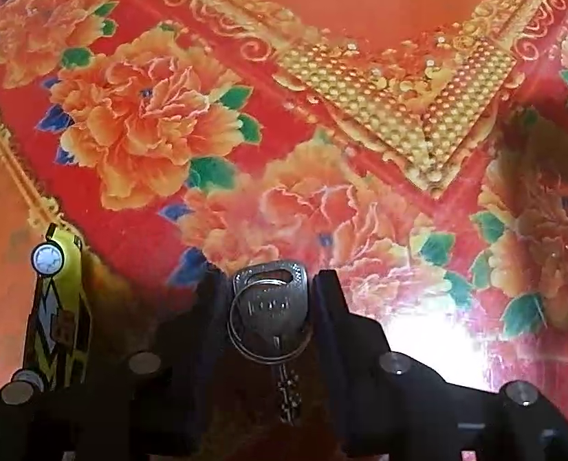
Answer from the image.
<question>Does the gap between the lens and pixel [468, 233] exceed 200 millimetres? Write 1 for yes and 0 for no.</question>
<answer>0</answer>
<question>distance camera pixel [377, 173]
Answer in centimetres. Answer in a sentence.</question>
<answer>Pixel [377, 173] lies at roughly 15.6 centimetres from the camera.</answer>
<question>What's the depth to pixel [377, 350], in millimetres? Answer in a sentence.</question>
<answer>The camera sees pixel [377, 350] at a depth of 88 millimetres.</answer>
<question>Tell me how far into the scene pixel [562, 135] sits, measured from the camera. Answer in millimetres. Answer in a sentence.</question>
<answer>The camera sees pixel [562, 135] at a depth of 159 millimetres.</answer>
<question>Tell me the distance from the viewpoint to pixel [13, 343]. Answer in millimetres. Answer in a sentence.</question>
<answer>The distance between the lens and pixel [13, 343] is 137 millimetres.</answer>
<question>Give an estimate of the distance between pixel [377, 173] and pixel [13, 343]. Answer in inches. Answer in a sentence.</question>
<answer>The distance from pixel [377, 173] to pixel [13, 343] is 6.2 inches.</answer>
